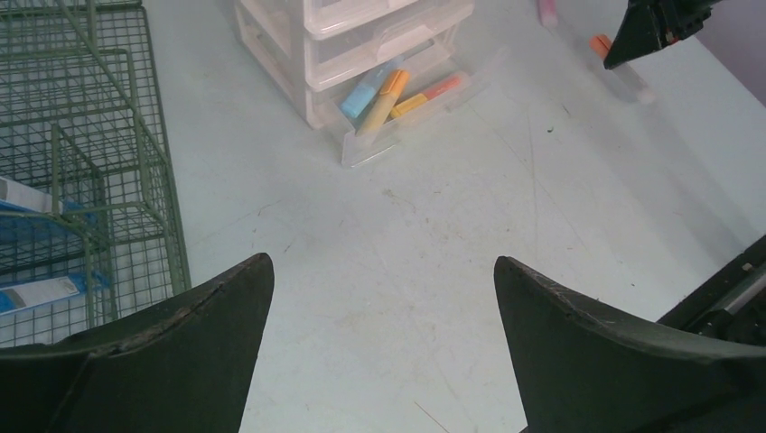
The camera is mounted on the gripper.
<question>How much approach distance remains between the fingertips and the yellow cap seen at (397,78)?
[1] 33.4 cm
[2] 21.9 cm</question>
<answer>1</answer>
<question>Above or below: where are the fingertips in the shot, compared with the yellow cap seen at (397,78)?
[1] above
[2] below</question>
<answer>2</answer>
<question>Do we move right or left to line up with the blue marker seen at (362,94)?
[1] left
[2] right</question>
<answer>1</answer>
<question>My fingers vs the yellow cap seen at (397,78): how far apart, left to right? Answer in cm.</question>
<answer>Right: 1.8 cm</answer>
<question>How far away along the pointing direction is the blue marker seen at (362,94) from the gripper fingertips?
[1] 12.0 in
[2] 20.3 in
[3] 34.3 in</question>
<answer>1</answer>
